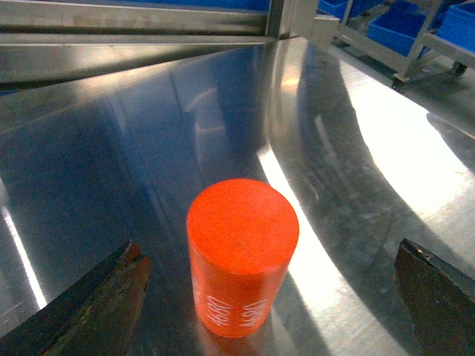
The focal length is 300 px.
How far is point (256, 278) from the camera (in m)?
0.11
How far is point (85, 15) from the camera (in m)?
0.35
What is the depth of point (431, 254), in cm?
8.7
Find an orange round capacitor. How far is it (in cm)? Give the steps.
Pixel: (241, 222)
Edge pixels: (190, 262), (292, 253)
Span in the image = √((292 − 190)² + (262 − 253)²) = 102 px
Real span ≈ 4.4 cm
Distance from the camera = focal length × real span ÷ span in the image = 300 × 4.4 ÷ 102 = 12.9 cm
